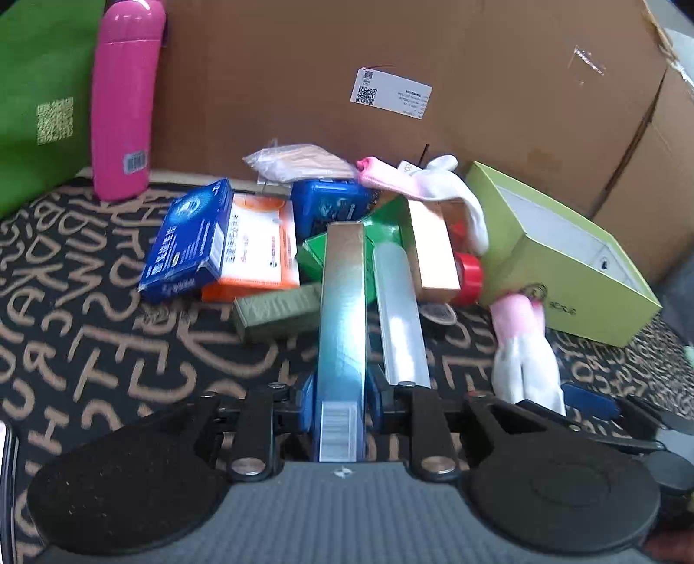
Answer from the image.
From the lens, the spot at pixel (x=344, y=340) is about 134 millimeters away.
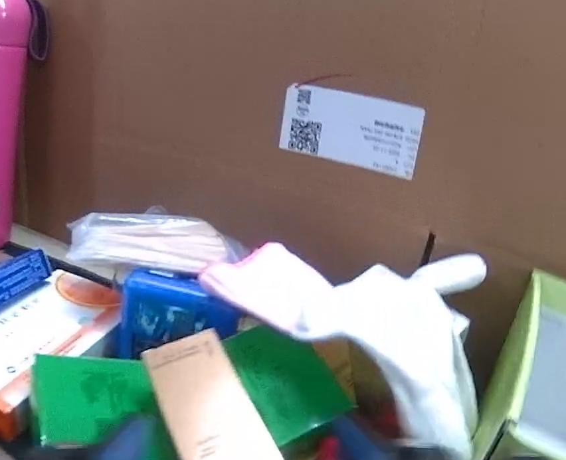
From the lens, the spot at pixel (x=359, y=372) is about 187 millimeters away.
